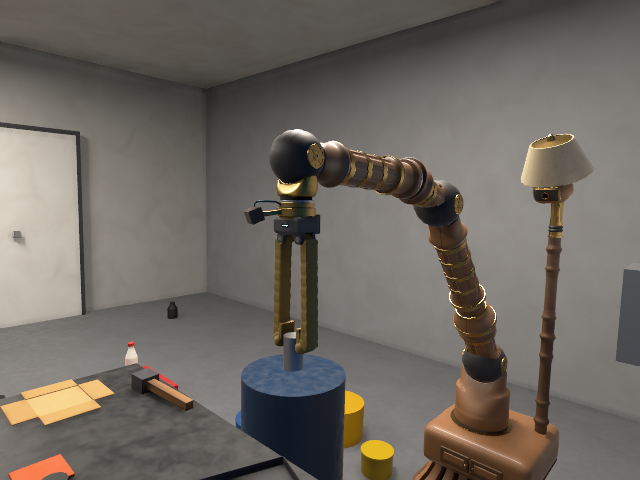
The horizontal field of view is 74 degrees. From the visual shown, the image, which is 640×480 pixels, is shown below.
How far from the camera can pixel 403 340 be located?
4250 mm

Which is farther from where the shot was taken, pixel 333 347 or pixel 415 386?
pixel 333 347

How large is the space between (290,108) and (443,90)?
202.8 centimetres

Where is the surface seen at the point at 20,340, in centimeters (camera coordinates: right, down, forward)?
(-305.9, 102.7, 432.7)

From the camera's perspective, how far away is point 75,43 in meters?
4.607

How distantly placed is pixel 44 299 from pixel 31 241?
700 millimetres

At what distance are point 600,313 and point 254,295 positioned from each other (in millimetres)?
4074

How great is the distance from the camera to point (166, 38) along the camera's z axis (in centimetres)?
440.5

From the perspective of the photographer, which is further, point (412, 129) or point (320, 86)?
point (320, 86)

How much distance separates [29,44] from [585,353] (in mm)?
6175

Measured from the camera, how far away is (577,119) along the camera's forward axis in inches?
122.50

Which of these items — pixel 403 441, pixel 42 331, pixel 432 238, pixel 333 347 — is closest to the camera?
pixel 432 238

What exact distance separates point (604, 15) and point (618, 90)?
1.779 ft

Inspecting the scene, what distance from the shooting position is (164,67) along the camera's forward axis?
540.0 cm

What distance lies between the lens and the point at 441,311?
12.948 feet

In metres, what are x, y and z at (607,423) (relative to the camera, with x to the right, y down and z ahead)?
(1.986, 1.267, 2.926)

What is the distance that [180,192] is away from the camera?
626.2 cm

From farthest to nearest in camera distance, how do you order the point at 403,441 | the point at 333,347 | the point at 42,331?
the point at 42,331 > the point at 333,347 > the point at 403,441

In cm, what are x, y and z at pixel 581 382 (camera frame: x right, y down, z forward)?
(196.8, 107.3, 318.9)

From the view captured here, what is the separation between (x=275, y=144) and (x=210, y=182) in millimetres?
6033

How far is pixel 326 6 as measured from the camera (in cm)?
359.7

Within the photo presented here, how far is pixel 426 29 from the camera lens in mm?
3893

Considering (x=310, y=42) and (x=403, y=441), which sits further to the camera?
(x=310, y=42)
